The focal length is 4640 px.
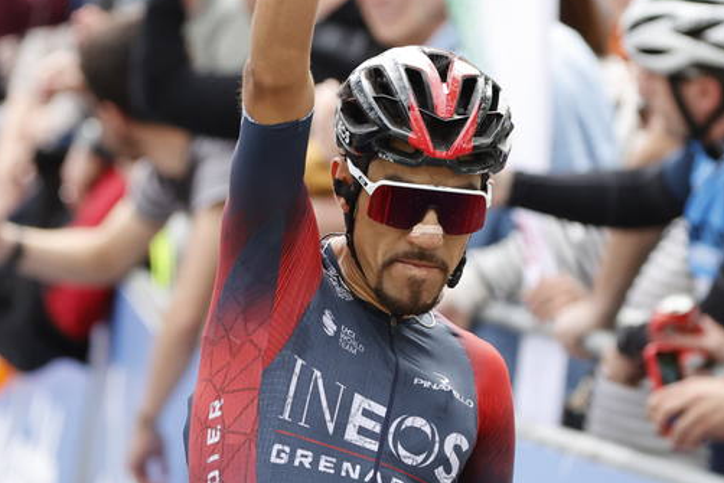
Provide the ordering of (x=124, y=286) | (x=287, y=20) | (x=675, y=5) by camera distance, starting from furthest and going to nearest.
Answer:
(x=124, y=286) > (x=675, y=5) > (x=287, y=20)

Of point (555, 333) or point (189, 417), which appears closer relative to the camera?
point (189, 417)

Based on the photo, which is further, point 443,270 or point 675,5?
point 675,5

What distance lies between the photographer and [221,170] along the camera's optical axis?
1432 cm

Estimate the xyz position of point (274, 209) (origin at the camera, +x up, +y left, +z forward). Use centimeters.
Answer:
(5, 15, 794)

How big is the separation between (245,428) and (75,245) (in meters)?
8.16

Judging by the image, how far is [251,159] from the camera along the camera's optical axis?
7.80 metres

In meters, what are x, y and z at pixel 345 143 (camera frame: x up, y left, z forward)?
(0.17, 0.03, 7.93)

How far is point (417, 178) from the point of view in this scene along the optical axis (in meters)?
7.83

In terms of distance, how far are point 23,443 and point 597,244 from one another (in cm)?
434

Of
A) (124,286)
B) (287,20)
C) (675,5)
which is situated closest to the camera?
(287,20)

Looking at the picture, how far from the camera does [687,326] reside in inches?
449

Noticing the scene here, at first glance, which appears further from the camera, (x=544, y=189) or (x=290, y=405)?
(x=544, y=189)

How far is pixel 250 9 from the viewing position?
1484 centimetres

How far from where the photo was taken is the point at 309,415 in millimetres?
8065

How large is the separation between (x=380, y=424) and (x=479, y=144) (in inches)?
21.8

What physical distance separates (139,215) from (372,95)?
811cm

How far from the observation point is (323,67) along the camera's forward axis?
47.7 feet

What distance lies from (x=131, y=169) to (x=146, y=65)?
314 centimetres

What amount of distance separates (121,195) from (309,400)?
9042mm

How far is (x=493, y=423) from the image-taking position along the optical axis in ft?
27.7

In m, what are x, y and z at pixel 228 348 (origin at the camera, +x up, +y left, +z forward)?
(-0.19, 0.23, 8.16)

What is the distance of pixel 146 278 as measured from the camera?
53.5 feet
